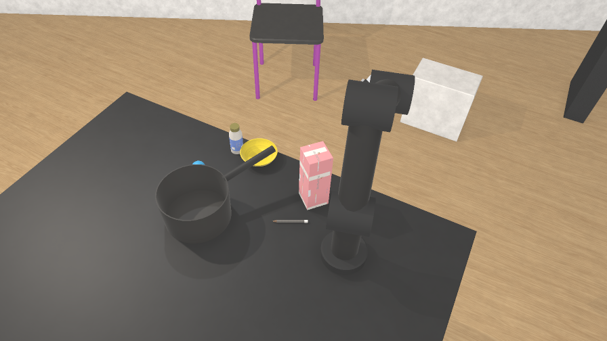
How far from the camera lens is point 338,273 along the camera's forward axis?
122.5 cm

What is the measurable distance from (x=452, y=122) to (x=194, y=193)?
1.83 m

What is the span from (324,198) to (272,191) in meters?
0.17

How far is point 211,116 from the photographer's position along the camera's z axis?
9.515ft

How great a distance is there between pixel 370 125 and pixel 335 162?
170.4 cm

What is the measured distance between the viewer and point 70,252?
1254mm

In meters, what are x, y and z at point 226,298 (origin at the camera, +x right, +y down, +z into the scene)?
(-0.199, 0.330, 1.179)

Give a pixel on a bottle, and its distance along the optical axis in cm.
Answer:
[236,138], 145.8 cm

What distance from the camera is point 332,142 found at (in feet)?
9.10

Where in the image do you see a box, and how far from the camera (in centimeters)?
(315, 174), 125.8 centimeters

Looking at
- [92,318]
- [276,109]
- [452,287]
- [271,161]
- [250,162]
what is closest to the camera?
[92,318]

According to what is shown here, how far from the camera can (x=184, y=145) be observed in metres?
1.53

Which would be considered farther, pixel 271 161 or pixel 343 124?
pixel 271 161

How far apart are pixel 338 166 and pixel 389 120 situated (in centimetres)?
170.6

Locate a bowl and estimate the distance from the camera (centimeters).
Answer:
(256,148), 152.2 centimeters

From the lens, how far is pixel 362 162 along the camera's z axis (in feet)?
3.32

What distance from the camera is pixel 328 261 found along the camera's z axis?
4.001 ft

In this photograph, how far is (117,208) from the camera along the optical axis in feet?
4.45

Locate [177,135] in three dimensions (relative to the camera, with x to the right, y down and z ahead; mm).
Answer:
(-430, -119, 1563)
